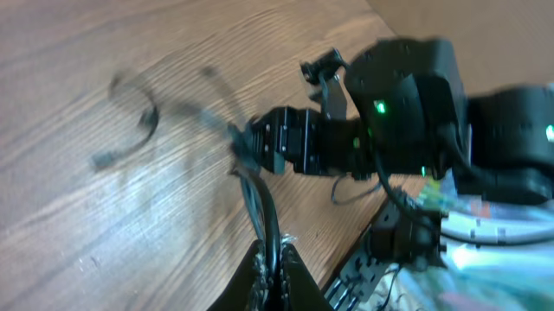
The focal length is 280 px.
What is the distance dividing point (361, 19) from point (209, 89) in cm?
51.4

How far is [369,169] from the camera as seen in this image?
10.25 inches

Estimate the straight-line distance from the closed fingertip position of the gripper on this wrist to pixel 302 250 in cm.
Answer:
41.2

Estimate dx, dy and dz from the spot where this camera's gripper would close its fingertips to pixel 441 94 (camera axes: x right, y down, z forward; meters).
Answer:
(0.105, -0.073, 0.083)

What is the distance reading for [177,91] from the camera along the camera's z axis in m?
0.489

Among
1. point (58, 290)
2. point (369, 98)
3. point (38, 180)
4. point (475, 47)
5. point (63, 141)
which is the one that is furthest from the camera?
point (475, 47)

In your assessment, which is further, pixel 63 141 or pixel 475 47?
pixel 475 47

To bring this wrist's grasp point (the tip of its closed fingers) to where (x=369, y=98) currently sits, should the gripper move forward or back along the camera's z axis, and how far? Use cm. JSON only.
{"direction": "forward", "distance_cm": 9.7}

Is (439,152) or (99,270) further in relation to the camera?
(99,270)

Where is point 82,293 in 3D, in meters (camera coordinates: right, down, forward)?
(-0.245, 0.172, 0.348)

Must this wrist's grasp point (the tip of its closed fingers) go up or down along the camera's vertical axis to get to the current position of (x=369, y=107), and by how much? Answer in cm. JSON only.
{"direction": "up", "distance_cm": 6.8}

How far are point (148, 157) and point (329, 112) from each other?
0.292m

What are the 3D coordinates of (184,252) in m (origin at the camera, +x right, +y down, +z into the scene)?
(-0.136, 0.142, 0.409)

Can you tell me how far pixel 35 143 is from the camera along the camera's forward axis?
14.97 inches

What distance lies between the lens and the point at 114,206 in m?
0.394

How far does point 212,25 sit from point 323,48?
10.48 inches

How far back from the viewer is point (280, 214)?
1.605 feet

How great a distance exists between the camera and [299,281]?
6.5 cm

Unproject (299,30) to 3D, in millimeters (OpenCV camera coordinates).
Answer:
(49, -297, 664)

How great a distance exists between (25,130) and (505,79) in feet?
3.292

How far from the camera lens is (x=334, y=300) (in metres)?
0.457

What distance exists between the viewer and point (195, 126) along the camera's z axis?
481 millimetres

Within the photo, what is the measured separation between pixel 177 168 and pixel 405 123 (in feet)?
1.157

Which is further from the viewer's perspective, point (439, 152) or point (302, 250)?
point (302, 250)

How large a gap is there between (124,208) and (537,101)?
0.463 meters

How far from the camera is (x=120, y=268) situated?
37.2 centimetres

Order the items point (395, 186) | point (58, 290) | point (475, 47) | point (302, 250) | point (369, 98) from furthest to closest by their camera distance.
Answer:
point (475, 47)
point (395, 186)
point (302, 250)
point (58, 290)
point (369, 98)
